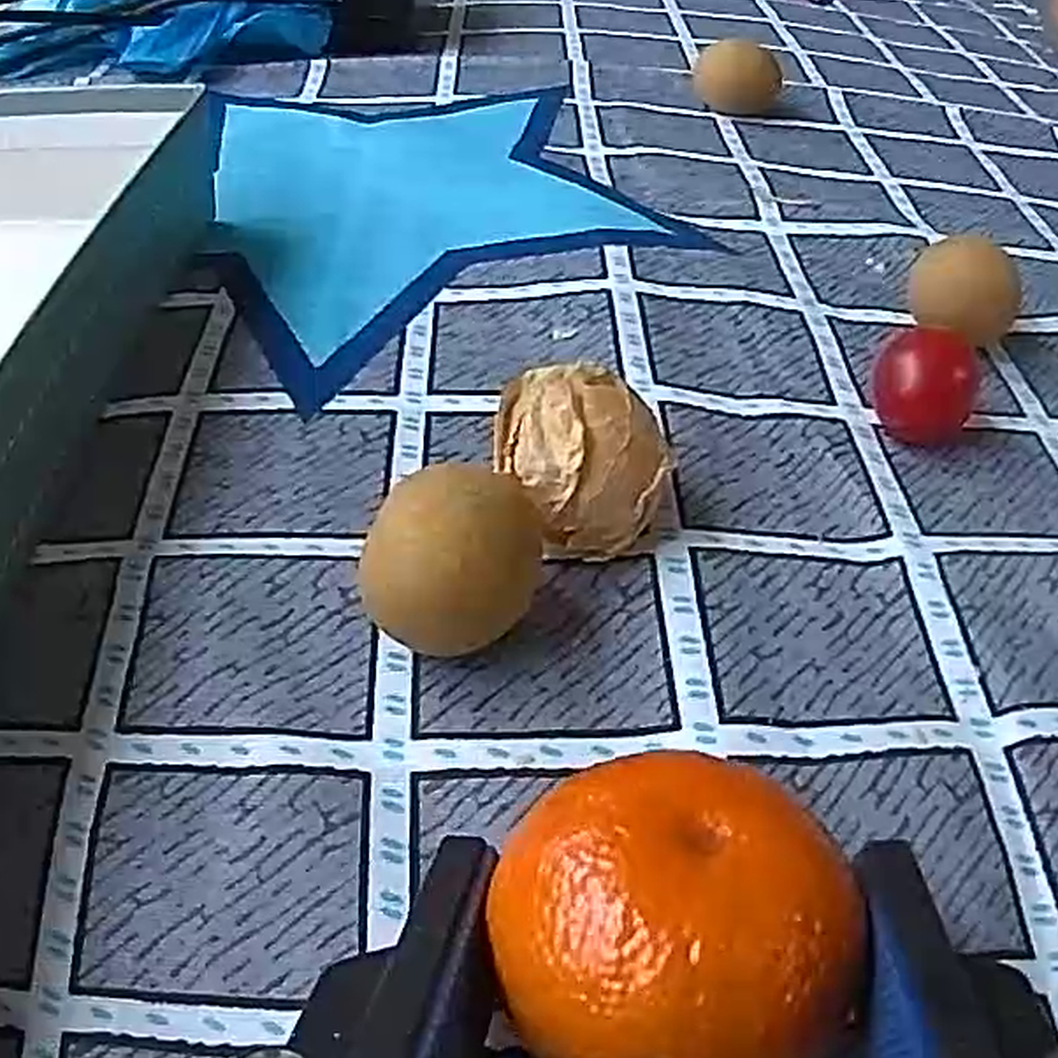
Query: From the camera's view, which of the two is not the leftmost: the orange seen at (675, 921) or the brown fruit seen at (450, 565)?
Result: the orange
Query: Suppose the picture is reflected across a vertical line. Would the orange seen at (675, 921) then sit to the left or right of the brown fruit seen at (450, 565)?
Result: left
Query: With a dark bar growing down from the image's top, would the brown fruit seen at (450, 565) stay uncovered longer than the orange seen at (675, 921)?
Result: no
